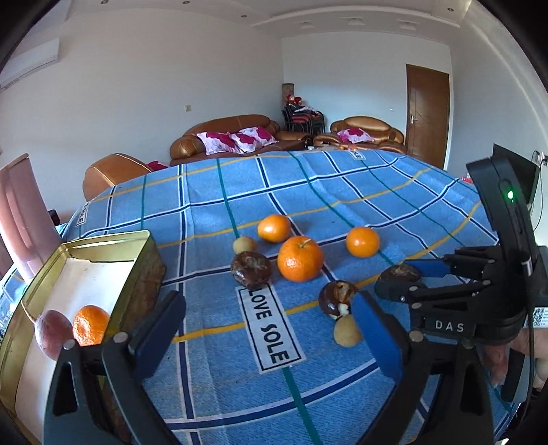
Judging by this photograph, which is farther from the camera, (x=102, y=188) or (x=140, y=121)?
(x=140, y=121)

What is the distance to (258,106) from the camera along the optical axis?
3344mm

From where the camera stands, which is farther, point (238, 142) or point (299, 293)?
point (238, 142)

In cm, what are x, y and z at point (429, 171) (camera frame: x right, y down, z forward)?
(36.7, -14.3, 35.5)

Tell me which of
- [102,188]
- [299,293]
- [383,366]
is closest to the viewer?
[383,366]

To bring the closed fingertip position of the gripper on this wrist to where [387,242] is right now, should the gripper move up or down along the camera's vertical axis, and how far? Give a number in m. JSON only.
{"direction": "up", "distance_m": 0.024}

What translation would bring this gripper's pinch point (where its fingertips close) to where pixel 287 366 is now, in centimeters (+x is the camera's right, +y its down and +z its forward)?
(1.5, 6.5, 0.4)

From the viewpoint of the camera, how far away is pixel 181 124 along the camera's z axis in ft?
7.732

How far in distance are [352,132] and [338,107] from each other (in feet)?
3.358

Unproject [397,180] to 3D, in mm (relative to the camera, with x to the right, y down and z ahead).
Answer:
(281, -116, 380)

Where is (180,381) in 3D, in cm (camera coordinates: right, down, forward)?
(-6.8, 11.4, 12.2)

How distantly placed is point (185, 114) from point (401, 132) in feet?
11.620

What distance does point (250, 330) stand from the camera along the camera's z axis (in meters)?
0.164

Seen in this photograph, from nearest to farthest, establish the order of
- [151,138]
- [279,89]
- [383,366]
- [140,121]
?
[383,366] → [140,121] → [151,138] → [279,89]

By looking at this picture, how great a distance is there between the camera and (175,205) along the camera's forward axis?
339mm

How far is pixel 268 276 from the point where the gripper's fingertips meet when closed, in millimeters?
72

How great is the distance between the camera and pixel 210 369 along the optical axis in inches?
5.20

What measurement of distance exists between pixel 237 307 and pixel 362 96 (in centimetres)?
435.5

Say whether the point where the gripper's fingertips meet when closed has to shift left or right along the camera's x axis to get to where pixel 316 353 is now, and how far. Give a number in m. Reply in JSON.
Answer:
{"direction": "right", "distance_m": 0.039}

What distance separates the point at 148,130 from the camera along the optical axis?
202.2 centimetres

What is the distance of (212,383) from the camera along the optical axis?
122 mm

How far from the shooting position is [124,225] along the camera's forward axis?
0.311 m

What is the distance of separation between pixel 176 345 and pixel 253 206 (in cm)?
24.3

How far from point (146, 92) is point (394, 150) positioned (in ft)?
11.549

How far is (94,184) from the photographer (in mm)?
1065

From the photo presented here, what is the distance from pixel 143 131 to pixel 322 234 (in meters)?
2.621

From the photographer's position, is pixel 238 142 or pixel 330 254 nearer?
pixel 330 254
